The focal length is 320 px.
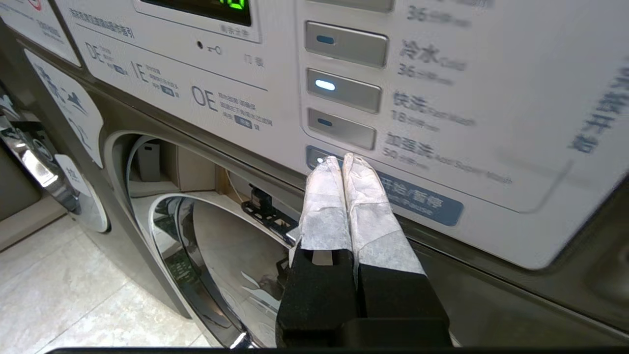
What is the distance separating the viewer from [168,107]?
0.609 feet

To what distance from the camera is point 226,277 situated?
0.53 m

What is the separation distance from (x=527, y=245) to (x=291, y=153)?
0.318 ft

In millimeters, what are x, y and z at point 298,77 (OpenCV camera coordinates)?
(-7, -35, 117)

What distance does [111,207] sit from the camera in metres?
0.62

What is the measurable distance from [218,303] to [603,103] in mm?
580

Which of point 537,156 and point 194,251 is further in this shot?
point 194,251

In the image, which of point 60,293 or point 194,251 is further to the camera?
point 60,293

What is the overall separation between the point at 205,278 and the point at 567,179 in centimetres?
53.9

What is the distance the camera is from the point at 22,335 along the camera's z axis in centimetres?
97.1

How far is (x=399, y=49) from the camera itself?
9.2 centimetres

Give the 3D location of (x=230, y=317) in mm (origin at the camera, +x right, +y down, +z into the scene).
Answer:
(-153, 250, 554)

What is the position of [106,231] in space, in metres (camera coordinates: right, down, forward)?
(-0.517, 0.141, 0.776)

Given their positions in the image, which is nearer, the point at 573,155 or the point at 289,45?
the point at 573,155

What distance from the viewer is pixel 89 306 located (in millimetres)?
1036

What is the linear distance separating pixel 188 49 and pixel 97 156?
12.66 inches

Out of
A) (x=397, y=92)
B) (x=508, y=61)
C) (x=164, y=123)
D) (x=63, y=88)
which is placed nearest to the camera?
(x=508, y=61)

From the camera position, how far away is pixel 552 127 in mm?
82

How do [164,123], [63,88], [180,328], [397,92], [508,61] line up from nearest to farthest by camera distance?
1. [508,61]
2. [397,92]
3. [164,123]
4. [63,88]
5. [180,328]

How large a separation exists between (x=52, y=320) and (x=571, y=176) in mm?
1375

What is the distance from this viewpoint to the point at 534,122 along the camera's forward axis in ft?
0.28

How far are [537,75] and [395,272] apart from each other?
0.193ft

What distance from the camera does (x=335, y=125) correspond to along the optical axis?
4.76 inches
